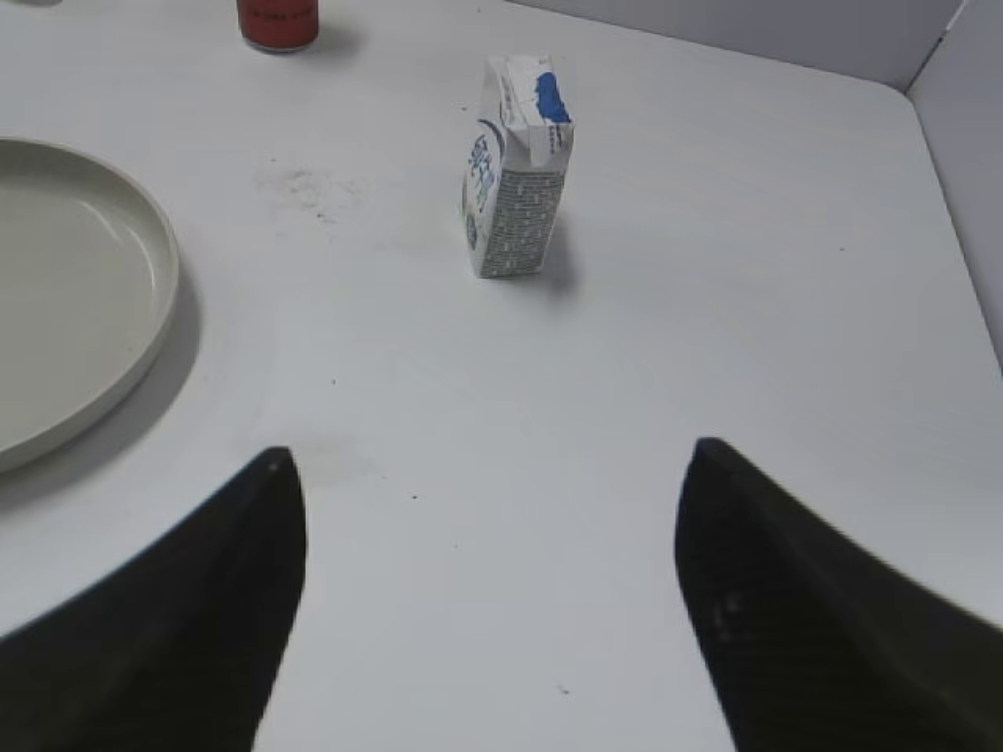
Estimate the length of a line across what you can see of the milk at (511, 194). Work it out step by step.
True size ≈ 12.2 cm
Edge pixels: (496, 277), (538, 57)
Apparent size = √((538 - 496)² + (277 - 57)²) = 224 px
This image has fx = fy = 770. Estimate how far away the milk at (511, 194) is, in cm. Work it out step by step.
Depth = focal length · true size / apparent size = 770 · 12.2 / 224 = 41.9 cm
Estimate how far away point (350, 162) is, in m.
0.51
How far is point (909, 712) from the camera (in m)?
0.06
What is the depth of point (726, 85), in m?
0.62
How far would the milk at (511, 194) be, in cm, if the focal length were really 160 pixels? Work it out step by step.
Depth = focal length · true size / apparent size = 160 · 12.2 / 224 = 8.7 cm
